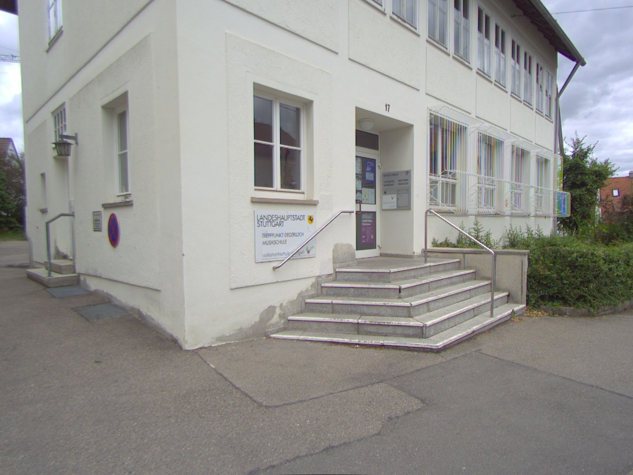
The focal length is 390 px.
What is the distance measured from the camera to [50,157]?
8283 mm

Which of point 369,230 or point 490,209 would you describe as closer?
point 369,230

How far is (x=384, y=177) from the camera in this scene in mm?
8100

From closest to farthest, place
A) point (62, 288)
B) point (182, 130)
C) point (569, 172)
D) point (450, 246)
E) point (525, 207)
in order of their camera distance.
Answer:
1. point (182, 130)
2. point (62, 288)
3. point (450, 246)
4. point (525, 207)
5. point (569, 172)

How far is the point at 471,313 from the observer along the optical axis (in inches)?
238

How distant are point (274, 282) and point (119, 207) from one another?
2.39 m

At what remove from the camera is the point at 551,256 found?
23.8ft

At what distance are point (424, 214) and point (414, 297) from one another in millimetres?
3028

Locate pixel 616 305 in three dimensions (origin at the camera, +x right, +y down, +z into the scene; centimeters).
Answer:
(642, 140, 816)

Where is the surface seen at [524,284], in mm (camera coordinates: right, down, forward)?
(3913, 844, 7199)

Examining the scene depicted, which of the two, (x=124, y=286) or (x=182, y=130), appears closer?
(x=182, y=130)

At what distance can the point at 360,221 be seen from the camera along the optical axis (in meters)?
8.12

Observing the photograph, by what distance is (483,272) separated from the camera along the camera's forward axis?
728cm

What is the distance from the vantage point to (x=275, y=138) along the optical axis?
563 centimetres

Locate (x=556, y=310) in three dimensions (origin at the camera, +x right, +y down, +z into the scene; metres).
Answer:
(4.40, 1.29, 7.03)

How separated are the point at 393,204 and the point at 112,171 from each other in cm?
514

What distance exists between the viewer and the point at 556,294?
721cm

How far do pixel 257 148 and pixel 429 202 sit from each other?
413 centimetres

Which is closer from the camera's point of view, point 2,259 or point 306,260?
point 306,260

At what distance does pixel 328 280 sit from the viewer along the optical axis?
603 cm

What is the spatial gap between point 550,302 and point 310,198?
486cm

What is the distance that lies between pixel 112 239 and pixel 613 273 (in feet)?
31.1

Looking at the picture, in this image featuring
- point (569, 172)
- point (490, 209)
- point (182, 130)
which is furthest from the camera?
point (569, 172)
